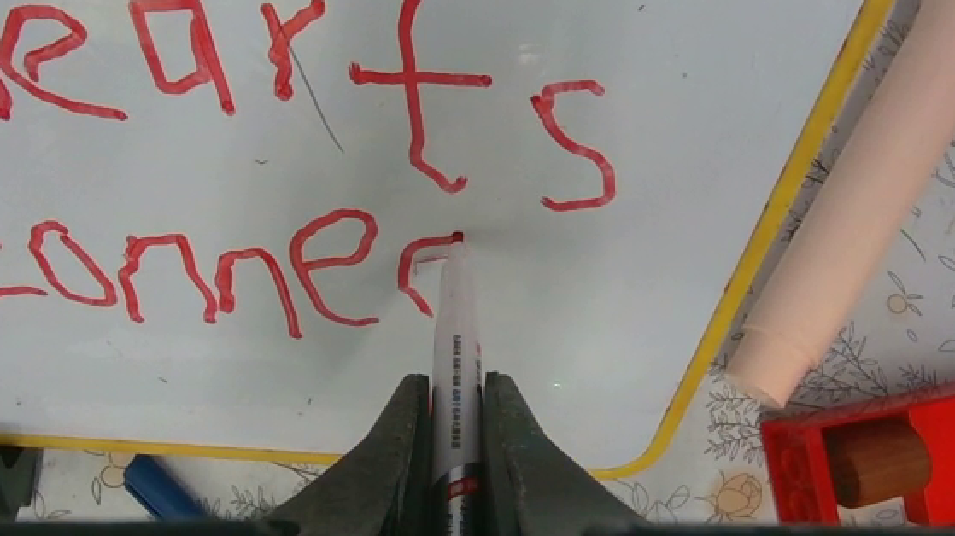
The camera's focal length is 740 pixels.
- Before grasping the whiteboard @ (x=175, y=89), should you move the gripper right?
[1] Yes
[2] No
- [2] No
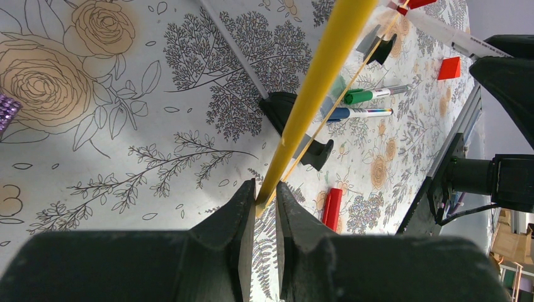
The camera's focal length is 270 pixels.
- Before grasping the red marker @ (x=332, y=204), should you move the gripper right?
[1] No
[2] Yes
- [2] Yes
